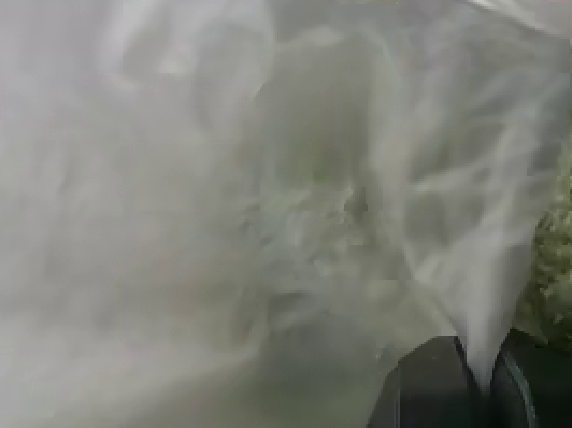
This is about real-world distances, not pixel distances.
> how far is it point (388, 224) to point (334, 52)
Close to 0.027 m.
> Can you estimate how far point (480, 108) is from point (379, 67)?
I get 0.017 m.
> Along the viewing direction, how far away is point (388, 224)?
0.107 m.
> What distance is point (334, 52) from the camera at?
The camera is 0.120 m from point (334, 52).
